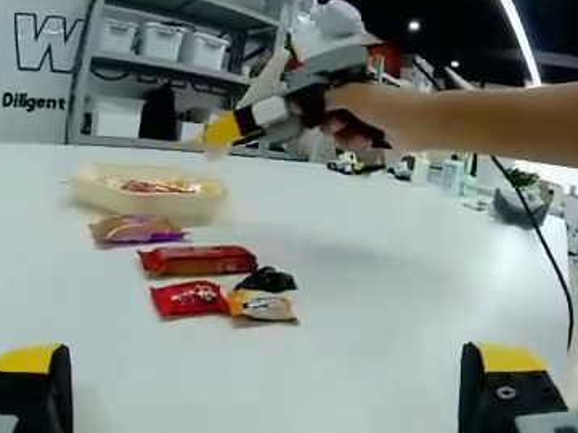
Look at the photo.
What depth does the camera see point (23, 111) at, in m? Roughly 1.848 m.
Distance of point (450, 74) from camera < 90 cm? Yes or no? no
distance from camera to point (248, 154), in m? 2.612 m, roughly.
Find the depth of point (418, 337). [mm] It's roughly 204 mm from the lens.
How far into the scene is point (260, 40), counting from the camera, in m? Somewhere near 2.963 m.
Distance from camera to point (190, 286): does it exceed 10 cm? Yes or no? yes
